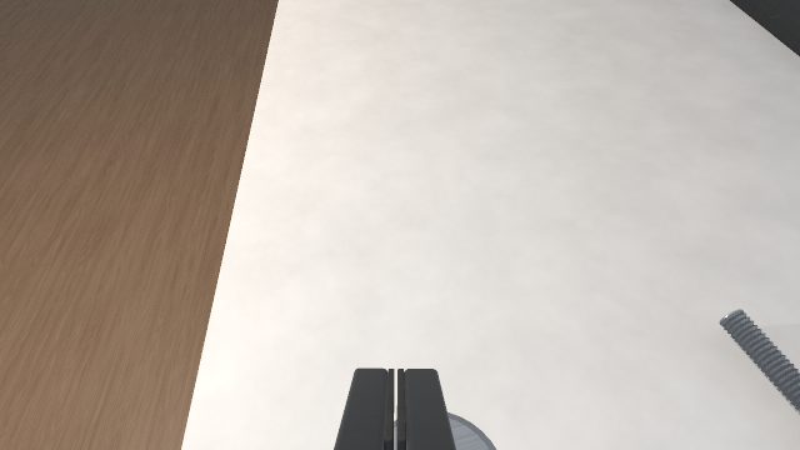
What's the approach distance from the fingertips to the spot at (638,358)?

24.1 centimeters.

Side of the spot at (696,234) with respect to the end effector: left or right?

Right.

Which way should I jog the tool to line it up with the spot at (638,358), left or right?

Right.

